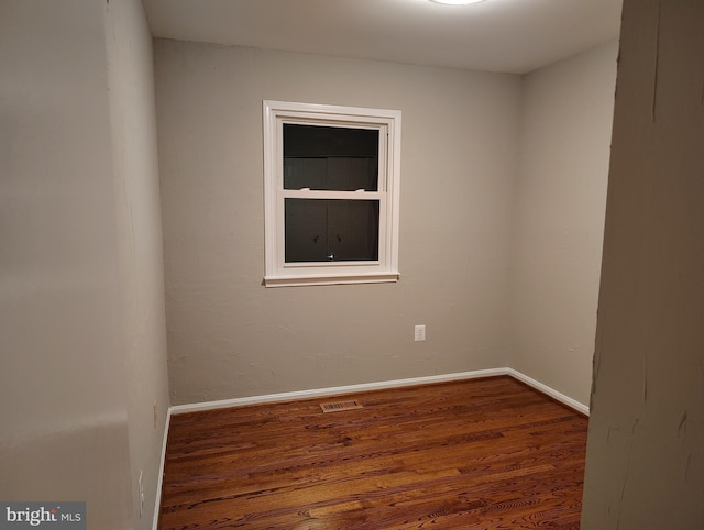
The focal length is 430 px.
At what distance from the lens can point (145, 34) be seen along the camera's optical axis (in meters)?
2.25

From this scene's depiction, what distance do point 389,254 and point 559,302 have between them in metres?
1.29

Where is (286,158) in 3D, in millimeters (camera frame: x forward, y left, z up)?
(3041, 462, 749)

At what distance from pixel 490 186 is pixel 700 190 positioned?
3.17 meters

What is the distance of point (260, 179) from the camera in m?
2.93

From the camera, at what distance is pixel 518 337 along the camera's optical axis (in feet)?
11.8

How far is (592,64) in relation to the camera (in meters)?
2.82

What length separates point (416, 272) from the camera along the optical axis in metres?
3.36

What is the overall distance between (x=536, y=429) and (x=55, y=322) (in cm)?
280

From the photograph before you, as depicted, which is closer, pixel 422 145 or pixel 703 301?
pixel 703 301

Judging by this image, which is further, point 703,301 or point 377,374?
point 377,374

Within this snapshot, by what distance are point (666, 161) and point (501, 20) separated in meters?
2.36

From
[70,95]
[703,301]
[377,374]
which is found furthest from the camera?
[377,374]

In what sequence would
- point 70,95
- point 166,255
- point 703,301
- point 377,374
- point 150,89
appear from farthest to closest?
point 377,374 > point 166,255 > point 150,89 > point 70,95 > point 703,301

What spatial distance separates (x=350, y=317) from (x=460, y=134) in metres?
1.64

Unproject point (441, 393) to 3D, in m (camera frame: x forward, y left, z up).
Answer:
(3.33, -0.69, -0.99)

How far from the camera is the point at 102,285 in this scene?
1084mm

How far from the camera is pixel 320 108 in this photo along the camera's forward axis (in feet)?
9.75

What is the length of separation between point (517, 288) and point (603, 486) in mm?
3197

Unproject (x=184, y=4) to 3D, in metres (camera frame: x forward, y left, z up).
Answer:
(2.21, 0.86, 1.33)

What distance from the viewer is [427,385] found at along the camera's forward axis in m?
3.46

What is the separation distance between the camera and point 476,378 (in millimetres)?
3607

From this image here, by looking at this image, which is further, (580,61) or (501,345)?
(501,345)
